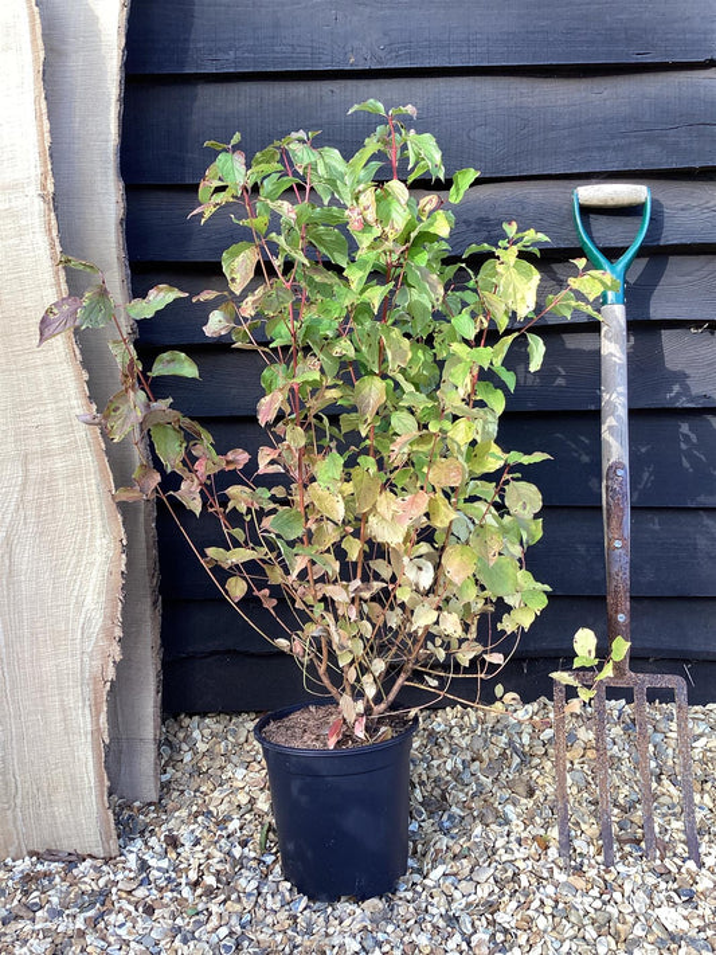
**Find the distance between the fork d-handle seen at [614, 396] and the camera. Tell me briefly.**
Approximately 190 cm.

**Find the distance between the blue fork handle grip and the camera. Tell me briefly.**
Approximately 193 cm.

**Find the distance between the garden fork and the camera. Tell me briefly.**
Approximately 190 cm.

**Find the distance between the black plastic plant pot and the camera. Tell me briefly.**
Approximately 173 cm.

**Let me check the distance from the garden fork seen at [618, 555] to the fork d-handle seen at [614, 396]. Tell me briefly.**
24 cm

**Measure longest side of the garden fork. Tell me briefly.**
102 cm.

